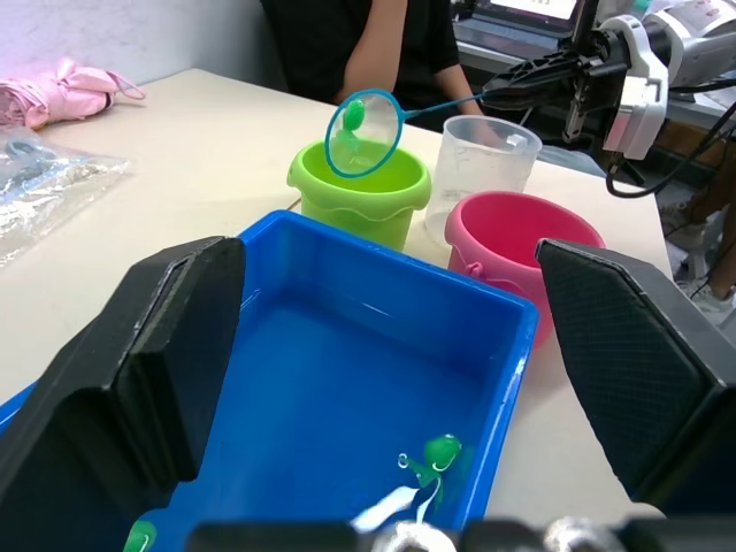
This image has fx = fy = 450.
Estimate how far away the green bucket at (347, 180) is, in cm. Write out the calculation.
Actual size ≈ 10.7 cm
Edges: (294, 160), (421, 208)
Size in pixels = √((421 − 294)² + (208 − 160)²) = 136 px
Depth = focal length × actual size ÷ size in pixels = 450 × 10.7 ÷ 136 = 35.4 cm
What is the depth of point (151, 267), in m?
0.071
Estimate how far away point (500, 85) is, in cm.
34.4
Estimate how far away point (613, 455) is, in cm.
7.2
